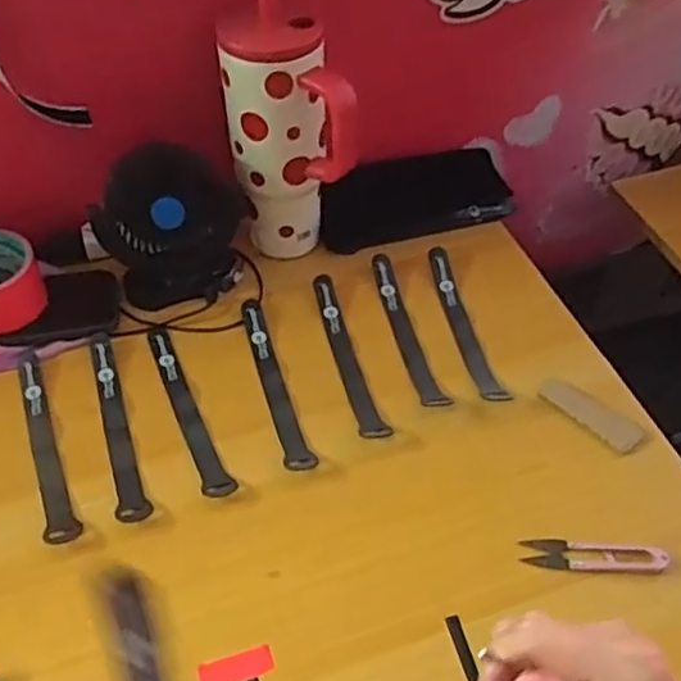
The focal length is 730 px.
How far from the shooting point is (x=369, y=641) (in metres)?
0.48

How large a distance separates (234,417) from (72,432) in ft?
0.43

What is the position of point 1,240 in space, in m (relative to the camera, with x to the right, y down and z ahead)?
(-0.304, -0.088, 0.660)

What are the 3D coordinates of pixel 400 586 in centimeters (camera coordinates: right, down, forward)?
(4.3, 17.5, 50.0)

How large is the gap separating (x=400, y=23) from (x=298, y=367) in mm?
323

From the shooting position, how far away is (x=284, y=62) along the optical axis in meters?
0.60

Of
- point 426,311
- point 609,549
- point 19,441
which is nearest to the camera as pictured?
point 609,549

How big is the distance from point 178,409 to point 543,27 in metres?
0.51

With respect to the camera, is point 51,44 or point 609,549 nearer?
point 609,549

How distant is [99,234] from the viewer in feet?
2.11

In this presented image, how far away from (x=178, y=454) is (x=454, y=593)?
24.1 cm

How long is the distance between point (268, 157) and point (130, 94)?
0.464ft

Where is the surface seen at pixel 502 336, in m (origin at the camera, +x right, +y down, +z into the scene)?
(0.146, -0.002, 0.658)

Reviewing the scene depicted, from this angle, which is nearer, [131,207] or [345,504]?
[345,504]

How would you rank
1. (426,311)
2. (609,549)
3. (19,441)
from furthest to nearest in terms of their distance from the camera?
1. (426,311)
2. (19,441)
3. (609,549)

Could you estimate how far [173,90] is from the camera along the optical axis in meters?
0.68

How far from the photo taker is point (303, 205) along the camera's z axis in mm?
697

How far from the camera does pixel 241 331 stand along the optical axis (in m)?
0.67

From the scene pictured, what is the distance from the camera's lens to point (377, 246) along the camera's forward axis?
73.3cm

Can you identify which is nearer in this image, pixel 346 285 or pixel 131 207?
pixel 131 207

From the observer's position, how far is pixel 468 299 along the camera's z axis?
2.272 feet

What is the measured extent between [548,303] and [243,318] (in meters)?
0.28

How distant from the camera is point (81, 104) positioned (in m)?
0.65
